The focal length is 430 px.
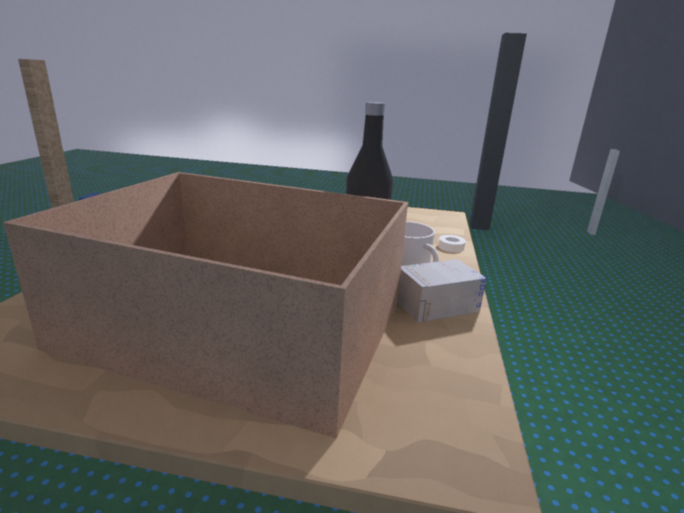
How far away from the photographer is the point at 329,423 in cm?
43.2

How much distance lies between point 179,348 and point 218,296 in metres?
0.092

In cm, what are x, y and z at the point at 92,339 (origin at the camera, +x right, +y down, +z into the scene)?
(-29.1, 9.7, 50.3)

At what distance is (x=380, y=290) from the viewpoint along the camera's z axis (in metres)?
0.531

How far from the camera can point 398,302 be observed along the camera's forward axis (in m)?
0.701

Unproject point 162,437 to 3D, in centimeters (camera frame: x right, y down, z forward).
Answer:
(-17.8, 17.9, 42.7)

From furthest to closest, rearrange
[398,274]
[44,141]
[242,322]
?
[44,141], [398,274], [242,322]

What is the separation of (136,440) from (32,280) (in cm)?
23.2

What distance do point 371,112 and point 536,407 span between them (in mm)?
1454

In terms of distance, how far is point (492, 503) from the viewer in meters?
0.378

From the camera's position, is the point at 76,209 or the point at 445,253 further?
the point at 445,253

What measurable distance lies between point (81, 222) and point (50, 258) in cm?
10.7

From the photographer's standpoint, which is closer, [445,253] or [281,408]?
[281,408]

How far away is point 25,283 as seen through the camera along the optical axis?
50.5 centimetres

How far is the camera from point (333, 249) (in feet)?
2.279

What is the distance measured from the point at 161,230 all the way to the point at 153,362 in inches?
11.77

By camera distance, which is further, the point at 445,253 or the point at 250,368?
the point at 445,253

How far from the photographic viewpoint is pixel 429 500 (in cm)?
37.7

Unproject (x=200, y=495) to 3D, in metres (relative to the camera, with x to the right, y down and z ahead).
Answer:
(-0.408, 0.689, 1.243)

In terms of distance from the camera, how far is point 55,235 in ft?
1.509

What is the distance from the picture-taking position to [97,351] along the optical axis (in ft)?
1.668

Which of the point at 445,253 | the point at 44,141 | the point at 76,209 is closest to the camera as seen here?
the point at 76,209

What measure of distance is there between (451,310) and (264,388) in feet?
1.099
